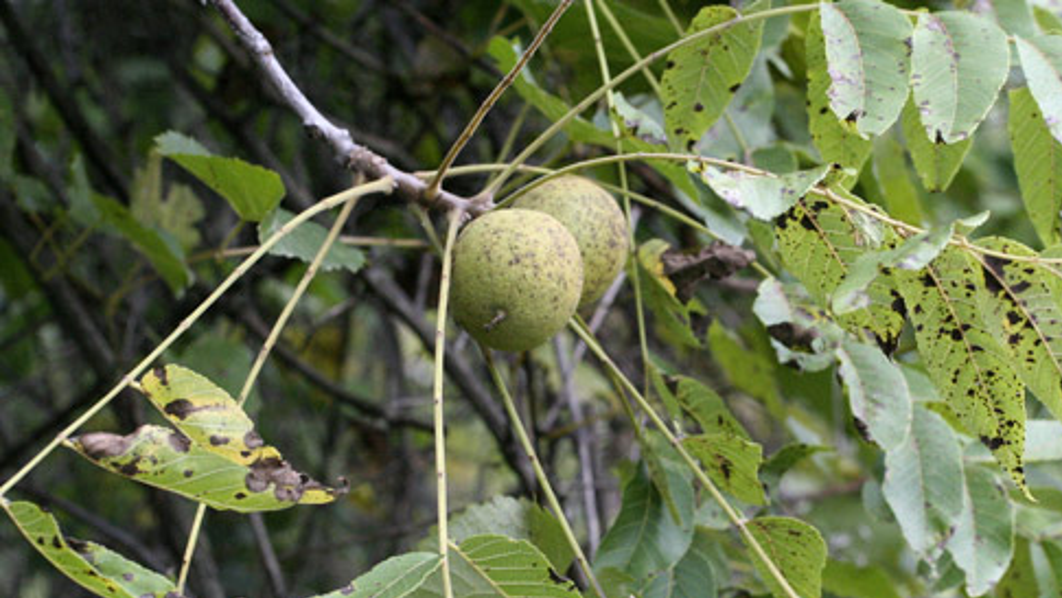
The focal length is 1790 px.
Measured from the camera, is the spot at pixel <601, 257> farther than the spot at pixel <745, 117>?

no

Measured from the camera, is the spot at pixel <651, 485> farther than the pair of walnuts at <537, 261>?

yes

distance camera the green leaflet at <200, 472>

616 mm

What's the as-the-crow-flies distance from the green leaflet at <200, 472> to the pair of walnuts at <537, 261>?

159 mm

From where this photo was taken, how far away is the spot at pixel <1030, 294>?

677 mm

what is distance between the spot at pixel <651, 485> and the spot at pixel <1030, 294>

219 mm

